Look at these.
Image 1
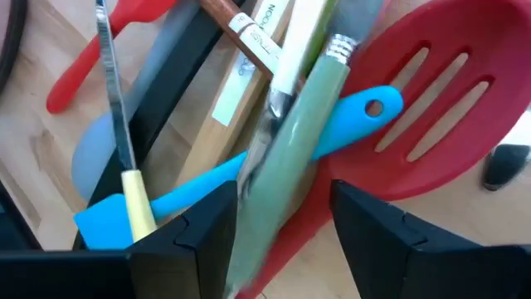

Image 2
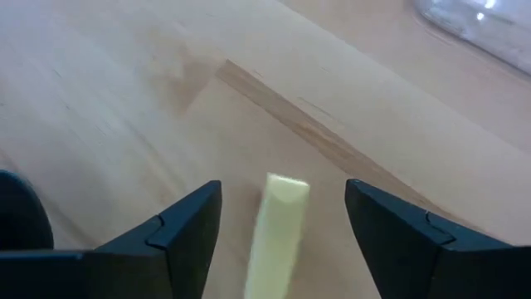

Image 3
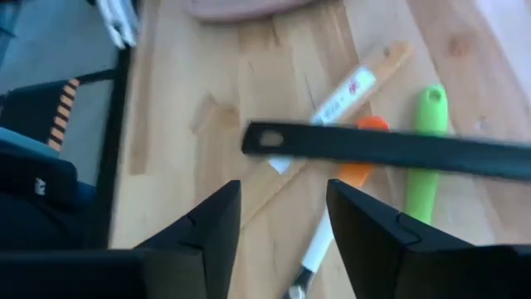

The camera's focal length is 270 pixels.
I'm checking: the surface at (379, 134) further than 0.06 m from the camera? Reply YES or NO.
YES.
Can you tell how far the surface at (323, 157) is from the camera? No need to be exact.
Approx. 0.15 m.
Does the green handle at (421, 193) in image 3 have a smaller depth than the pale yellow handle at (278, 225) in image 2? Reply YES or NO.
NO.
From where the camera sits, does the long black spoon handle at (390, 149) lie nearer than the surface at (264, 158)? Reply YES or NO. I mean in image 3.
YES.
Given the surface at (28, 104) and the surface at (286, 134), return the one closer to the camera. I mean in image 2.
The surface at (286, 134).
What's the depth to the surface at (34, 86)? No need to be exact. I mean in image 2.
Approx. 0.15 m.
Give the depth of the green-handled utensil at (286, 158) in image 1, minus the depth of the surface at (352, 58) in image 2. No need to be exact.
-0.04 m.
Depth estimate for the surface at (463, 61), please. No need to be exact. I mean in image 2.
Approx. 0.13 m.
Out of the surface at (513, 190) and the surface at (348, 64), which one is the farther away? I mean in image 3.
The surface at (348, 64).
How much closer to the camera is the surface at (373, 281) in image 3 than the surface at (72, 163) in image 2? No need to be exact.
0.07 m.
